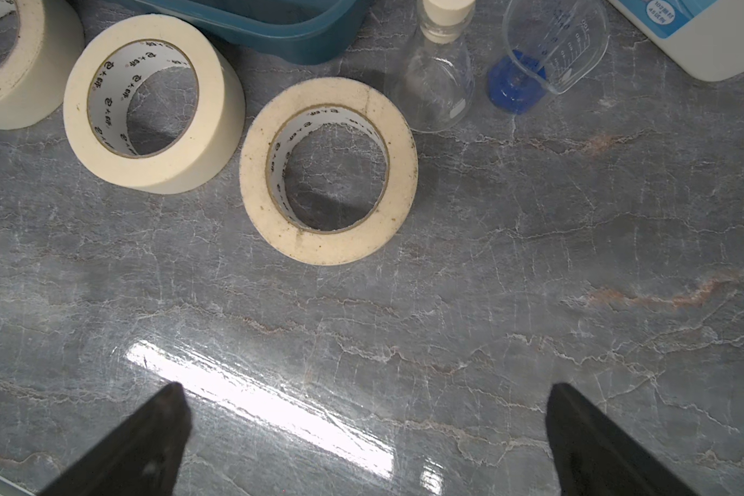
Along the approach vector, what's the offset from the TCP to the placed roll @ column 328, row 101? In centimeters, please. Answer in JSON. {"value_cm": 18.3}
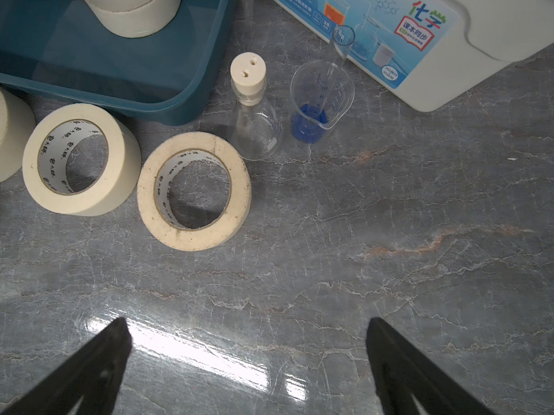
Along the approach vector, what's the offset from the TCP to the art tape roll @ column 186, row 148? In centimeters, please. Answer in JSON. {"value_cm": 18.7}
